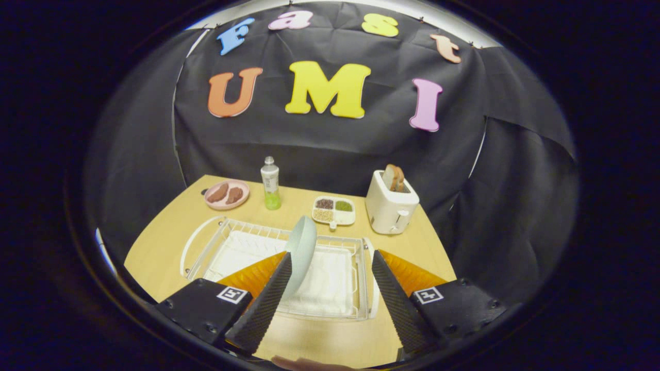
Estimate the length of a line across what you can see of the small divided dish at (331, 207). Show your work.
Physical size ≈ 16.4 cm
Edge pixels: (312, 207), (354, 213)
Size in the image = sqrt((354 - 312)^2 + (213 - 207)^2) = 42 px
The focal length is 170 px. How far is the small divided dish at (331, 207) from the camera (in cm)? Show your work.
Distance = focal length * physical size / size in the image = 170 * 16.4 / 42 = 66.4 cm
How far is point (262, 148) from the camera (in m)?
0.722
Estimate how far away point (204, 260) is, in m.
0.315
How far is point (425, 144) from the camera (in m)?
0.711
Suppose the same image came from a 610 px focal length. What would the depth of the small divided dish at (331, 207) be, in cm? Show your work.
Distance = focal length * physical size / size in the image = 610 * 16.4 / 42 = 238.2 cm
